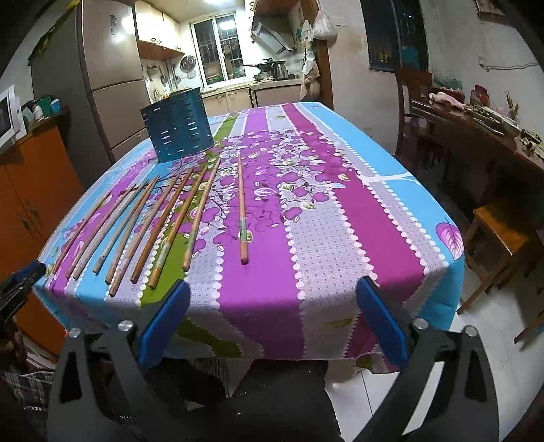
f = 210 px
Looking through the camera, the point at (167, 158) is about 41.3 cm away.
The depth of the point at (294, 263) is 16.7 cm.
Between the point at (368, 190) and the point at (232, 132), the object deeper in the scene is the point at (232, 132).
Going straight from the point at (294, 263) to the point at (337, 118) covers 46.5 cm.
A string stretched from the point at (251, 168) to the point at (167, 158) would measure 24.4 cm.
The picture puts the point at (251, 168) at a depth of 30.5 cm.
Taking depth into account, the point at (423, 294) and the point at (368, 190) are 13.4 cm apart.
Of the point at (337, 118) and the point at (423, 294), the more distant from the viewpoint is the point at (337, 118).
